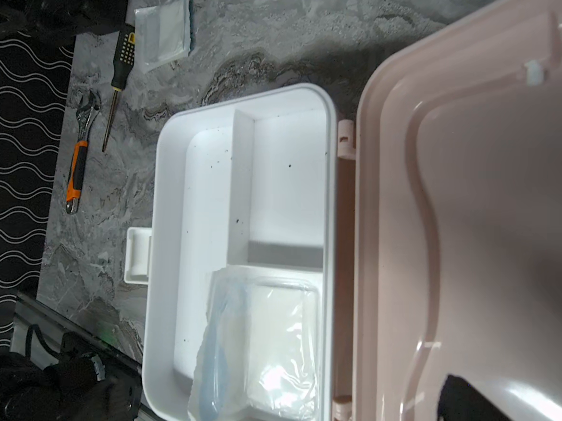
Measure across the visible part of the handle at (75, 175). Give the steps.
True span ≈ 9.6 cm
Opposite edges: (72, 199), (81, 141)
Span in the image = √((81 - 72)² + (199 - 141)²) = 59 px
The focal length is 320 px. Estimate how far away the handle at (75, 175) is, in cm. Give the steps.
Distance from the camera = focal length × true span / span in the image = 320 × 9.6 / 59 = 52.1 cm
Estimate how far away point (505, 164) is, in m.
0.14
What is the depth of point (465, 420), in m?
0.08
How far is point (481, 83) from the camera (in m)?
0.15
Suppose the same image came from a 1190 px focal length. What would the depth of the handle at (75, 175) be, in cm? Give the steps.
Distance from the camera = focal length × true span / span in the image = 1190 × 9.6 / 59 = 193.6 cm
